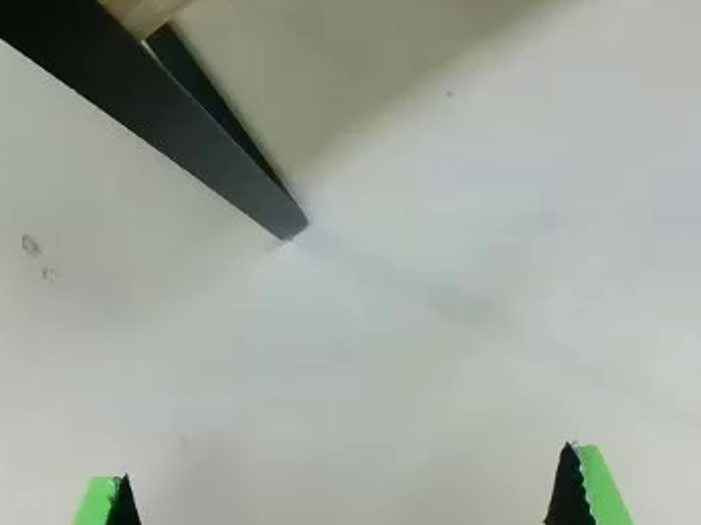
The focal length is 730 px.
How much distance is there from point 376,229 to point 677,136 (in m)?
0.113

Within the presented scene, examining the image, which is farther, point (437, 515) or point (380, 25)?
point (380, 25)

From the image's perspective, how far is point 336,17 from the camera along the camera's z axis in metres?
0.256

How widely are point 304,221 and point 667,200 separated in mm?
126

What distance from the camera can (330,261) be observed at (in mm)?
245

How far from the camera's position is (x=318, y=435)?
237 mm

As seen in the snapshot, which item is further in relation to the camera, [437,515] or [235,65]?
[235,65]

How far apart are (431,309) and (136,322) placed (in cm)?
10.1

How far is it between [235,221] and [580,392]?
0.427 feet

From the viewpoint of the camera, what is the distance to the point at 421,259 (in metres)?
0.242

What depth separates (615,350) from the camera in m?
0.234

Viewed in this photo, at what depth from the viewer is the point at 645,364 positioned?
232 millimetres

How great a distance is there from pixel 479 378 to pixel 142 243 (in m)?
0.125

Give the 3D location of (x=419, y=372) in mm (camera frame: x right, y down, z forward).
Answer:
(23, 36, 238)

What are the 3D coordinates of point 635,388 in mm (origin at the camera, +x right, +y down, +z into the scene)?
(96, 41, 231)

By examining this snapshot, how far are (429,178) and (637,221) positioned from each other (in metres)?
0.074

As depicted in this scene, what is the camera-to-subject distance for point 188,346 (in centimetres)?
24.4

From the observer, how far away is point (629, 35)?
247 mm

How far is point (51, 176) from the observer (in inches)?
10.11

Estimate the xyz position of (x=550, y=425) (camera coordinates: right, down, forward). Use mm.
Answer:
(67, 53, 232)
